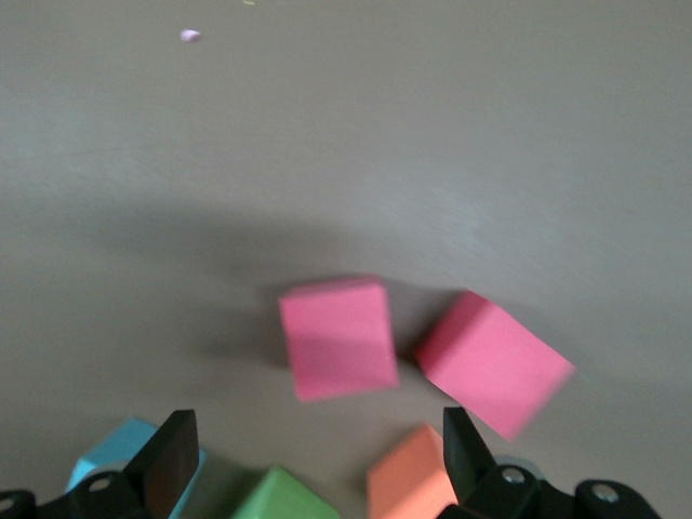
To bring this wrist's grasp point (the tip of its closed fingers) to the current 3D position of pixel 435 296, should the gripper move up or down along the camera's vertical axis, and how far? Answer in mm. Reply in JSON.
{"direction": "up", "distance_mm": 35}

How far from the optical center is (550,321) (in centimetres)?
29.3

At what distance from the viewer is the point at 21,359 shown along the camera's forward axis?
304 mm

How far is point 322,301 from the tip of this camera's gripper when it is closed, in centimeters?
8.2

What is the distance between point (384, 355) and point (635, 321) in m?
0.189

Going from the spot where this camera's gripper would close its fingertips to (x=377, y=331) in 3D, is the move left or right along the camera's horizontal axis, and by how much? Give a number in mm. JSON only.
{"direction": "right", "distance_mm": 27}

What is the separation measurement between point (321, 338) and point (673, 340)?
249 millimetres

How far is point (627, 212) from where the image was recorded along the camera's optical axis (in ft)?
0.937

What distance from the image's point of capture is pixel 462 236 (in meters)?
0.291

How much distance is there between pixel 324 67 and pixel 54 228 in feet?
0.730

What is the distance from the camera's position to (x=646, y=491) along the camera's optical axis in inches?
11.78

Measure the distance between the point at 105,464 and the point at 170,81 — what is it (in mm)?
252

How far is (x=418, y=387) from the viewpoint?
0.983 feet

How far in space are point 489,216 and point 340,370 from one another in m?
0.147

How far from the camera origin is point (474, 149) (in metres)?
0.286

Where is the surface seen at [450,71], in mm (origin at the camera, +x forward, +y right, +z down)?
(282, 69, -128)

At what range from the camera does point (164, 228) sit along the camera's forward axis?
294 millimetres

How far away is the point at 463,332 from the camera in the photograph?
0.247 meters

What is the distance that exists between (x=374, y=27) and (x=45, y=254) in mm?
281

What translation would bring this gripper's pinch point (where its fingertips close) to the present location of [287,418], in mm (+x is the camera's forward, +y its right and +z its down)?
(139, -34, 55)

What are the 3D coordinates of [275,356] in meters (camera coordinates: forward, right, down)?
(0.300, -0.053, 0.068)

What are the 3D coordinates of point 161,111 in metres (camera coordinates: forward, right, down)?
(0.288, -0.130, -0.104)
